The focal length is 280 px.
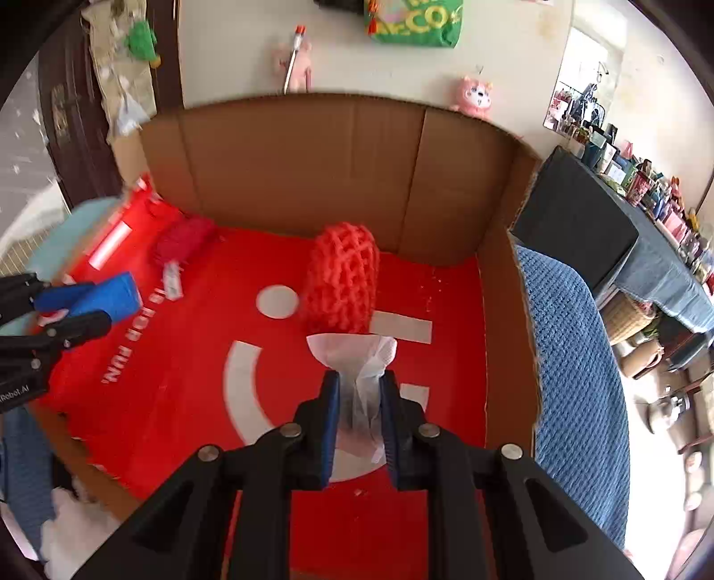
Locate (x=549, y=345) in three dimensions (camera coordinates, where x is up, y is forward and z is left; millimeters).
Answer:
(-33, 203, -173)

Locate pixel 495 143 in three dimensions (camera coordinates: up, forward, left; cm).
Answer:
(11.1, 14.2, -9.2)

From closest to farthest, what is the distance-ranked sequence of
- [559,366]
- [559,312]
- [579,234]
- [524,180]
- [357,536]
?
[357,536], [524,180], [559,366], [559,312], [579,234]

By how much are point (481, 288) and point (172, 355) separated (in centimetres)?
24.2

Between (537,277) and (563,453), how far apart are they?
0.190 metres

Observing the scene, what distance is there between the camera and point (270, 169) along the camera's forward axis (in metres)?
0.198

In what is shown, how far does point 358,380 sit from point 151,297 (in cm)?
21.3

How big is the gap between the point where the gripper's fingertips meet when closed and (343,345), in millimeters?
22

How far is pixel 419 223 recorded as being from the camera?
0.691 ft

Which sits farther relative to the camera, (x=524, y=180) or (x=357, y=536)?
(x=524, y=180)

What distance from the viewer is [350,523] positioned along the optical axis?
120 mm

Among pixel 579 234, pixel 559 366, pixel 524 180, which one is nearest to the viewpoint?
pixel 524 180

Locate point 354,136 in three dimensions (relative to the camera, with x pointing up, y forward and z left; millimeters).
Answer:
(123, 166, 2)

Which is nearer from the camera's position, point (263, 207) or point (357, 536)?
point (357, 536)

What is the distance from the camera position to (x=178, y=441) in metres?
0.135

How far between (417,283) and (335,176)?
0.366 feet

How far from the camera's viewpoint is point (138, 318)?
7.30 inches

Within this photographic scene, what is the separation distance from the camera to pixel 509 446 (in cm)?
6.3

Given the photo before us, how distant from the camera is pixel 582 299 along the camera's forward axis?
0.246 meters

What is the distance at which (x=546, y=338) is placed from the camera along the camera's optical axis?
0.681 feet

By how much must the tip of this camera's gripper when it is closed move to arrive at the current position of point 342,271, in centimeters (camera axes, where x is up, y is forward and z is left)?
(6.0, 3.8, 1.1)

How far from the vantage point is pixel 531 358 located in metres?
0.106

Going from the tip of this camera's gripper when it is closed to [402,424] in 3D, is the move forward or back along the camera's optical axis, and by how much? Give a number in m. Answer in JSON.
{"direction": "back", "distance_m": 0.051}

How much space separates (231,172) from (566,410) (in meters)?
0.355

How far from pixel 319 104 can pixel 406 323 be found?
17.5cm

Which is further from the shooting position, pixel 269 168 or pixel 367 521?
pixel 269 168

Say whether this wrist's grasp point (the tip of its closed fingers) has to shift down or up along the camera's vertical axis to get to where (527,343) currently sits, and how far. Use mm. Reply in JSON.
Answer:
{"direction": "up", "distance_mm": 20}
